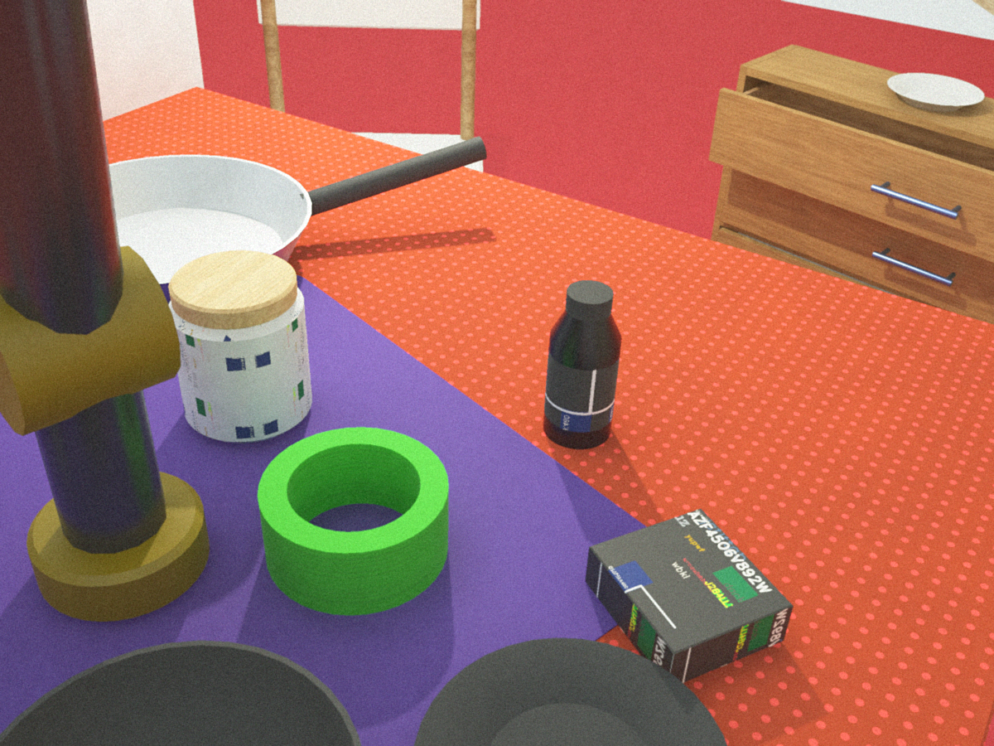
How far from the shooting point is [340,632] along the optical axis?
565mm

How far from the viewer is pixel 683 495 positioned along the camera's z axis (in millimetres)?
669

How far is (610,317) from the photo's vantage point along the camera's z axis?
664 mm

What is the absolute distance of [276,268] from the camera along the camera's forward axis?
0.677m

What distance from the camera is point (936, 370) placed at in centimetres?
79.7

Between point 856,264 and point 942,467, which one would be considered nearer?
point 942,467

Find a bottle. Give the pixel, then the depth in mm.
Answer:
(582, 368), 665 mm

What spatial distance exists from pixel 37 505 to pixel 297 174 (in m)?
0.505

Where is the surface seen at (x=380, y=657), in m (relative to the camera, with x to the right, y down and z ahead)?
(-0.062, 0.151, 0.552)

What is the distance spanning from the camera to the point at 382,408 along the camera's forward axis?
73.2 cm

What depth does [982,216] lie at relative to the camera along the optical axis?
1.484 m

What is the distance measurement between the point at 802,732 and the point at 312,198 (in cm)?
59.8

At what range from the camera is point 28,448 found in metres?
0.684

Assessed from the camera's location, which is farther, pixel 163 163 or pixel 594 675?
pixel 163 163

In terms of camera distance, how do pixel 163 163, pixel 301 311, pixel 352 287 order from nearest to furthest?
pixel 301 311 → pixel 352 287 → pixel 163 163

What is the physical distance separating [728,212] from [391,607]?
1447 millimetres

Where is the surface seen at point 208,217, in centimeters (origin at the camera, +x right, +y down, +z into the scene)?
(-26.6, -14.3, 95.4)

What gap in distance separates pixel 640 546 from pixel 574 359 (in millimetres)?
135
